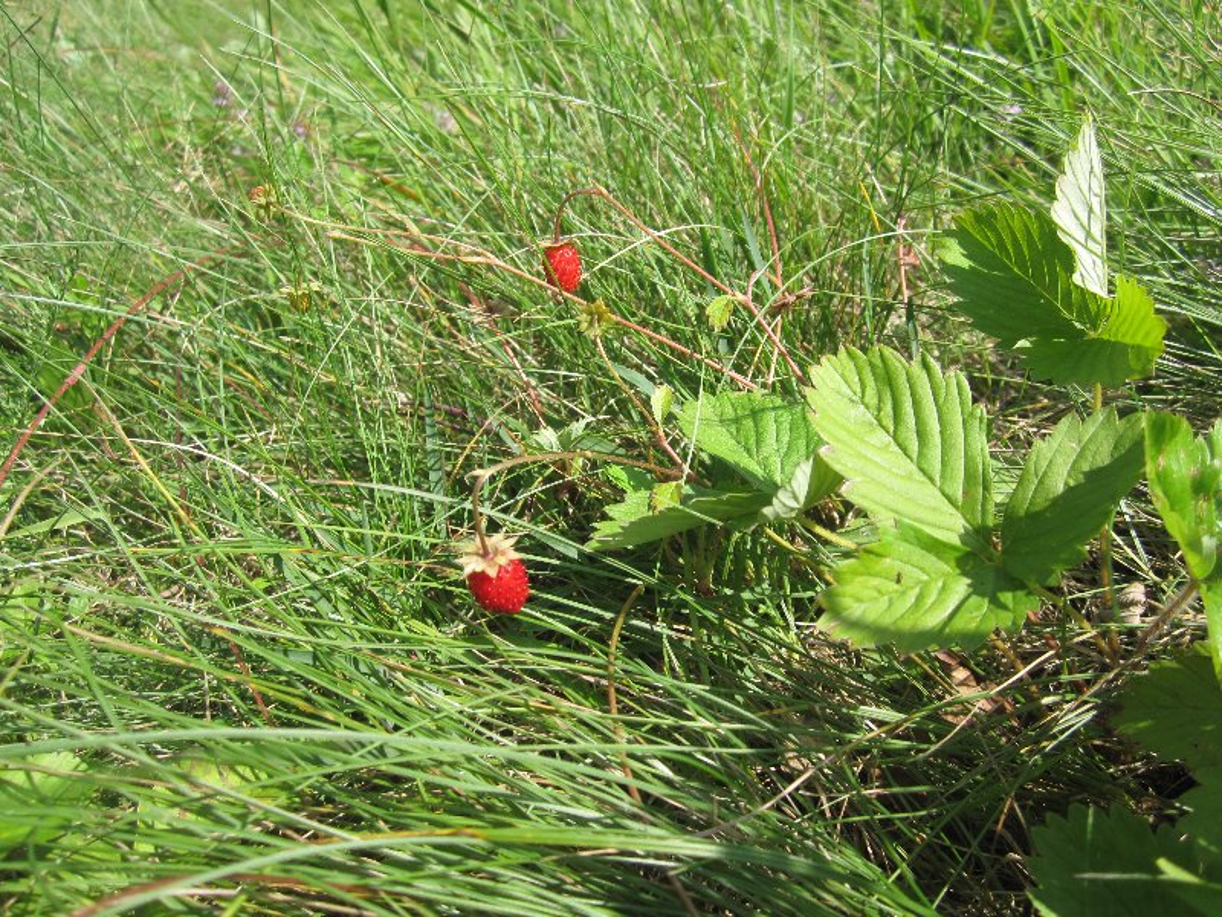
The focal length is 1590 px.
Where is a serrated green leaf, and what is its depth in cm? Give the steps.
Location: (1048, 301)
Opposite edges: (953, 234), (1149, 372)
Size in the image = sqrt((1149 - 953)^2 + (372 - 234)^2) = 240 px
Actual size ≈ 4.9 cm
Depth = focal length * actual size / size in the image = 1590 * 4.9 / 240 = 32.5 cm
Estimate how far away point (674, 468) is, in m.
0.349
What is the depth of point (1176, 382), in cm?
37.0
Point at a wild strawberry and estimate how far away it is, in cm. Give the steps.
Location: (495, 575)
Opposite edges: (477, 541), (514, 613)
Size in the image = sqrt((514 - 477)^2 + (613 - 541)^2) = 81 px
Actual size ≈ 1.5 cm
Depth = focal length * actual size / size in the image = 1590 * 1.5 / 81 = 29.4 cm
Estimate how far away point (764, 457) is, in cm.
31.5
